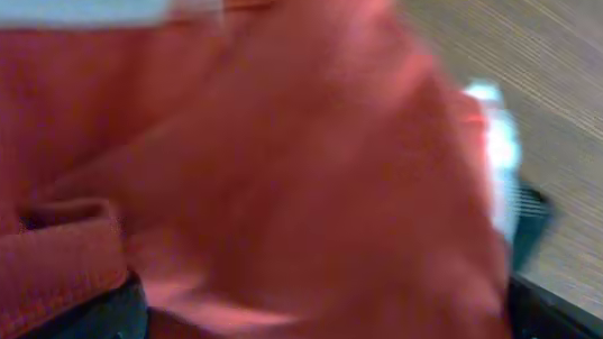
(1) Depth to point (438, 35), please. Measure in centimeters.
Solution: approx. 23.0 centimeters
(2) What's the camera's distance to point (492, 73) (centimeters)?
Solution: approx. 23.4 centimeters
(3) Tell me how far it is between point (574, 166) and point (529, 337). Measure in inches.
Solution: approx. 8.4 inches
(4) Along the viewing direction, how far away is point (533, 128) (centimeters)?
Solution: approx. 23.6 centimeters
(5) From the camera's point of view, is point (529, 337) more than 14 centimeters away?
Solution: no
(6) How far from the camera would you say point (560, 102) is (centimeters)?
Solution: approx. 23.9 centimeters
